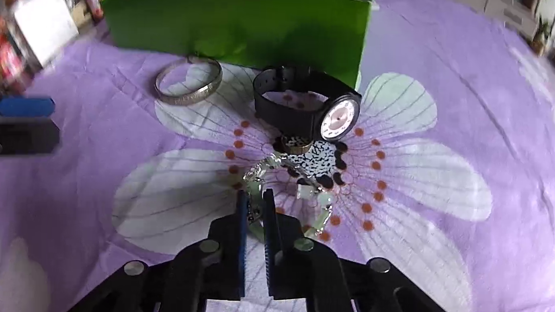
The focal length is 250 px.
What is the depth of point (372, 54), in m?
0.208
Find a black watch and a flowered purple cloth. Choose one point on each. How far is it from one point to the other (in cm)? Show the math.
Black watch: at (330, 122), depth ≈ 13.8 cm
Flowered purple cloth: at (455, 177), depth ≈ 12.3 cm
Gap across the image ≈ 9.6 cm
Depth gap = 13.8 - 12.3 = 1.5 cm
Distance = sqrt(gap across the image^2 + depth gap^2) = sqrt(9.6^2 + 1.5^2) = 9.7 cm
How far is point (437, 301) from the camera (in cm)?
8.0
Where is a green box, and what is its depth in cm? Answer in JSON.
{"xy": [254, 6], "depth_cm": 15.4}
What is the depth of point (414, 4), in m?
0.296
